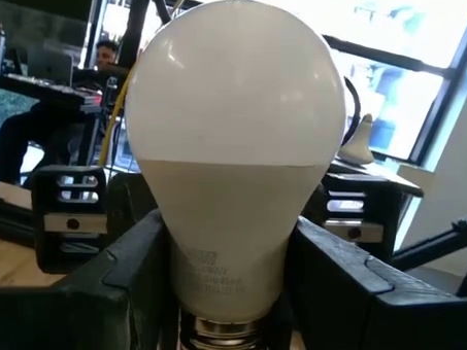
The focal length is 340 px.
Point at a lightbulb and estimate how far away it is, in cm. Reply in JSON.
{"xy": [235, 98], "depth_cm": 7.0}
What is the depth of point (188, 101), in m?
0.072
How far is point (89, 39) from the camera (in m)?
3.333
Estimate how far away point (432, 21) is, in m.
2.555
